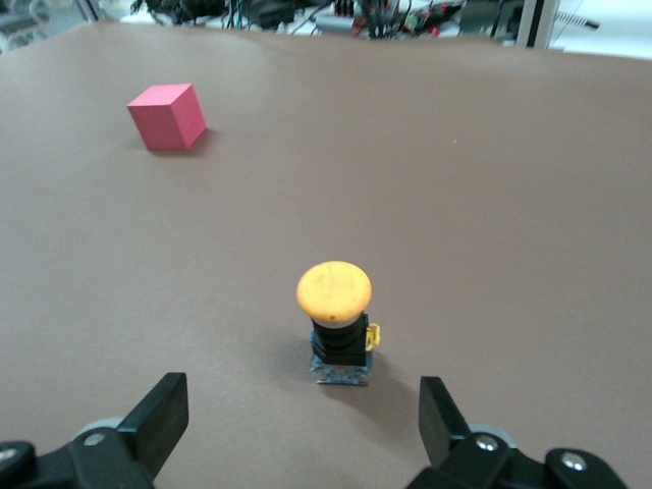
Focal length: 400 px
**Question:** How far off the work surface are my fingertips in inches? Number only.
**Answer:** 2.8

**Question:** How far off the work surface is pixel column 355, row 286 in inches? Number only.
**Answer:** 3.2

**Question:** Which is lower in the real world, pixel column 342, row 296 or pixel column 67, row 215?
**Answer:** pixel column 67, row 215

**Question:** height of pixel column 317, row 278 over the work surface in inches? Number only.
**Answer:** 3.2

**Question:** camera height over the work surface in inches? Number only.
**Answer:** 9.0

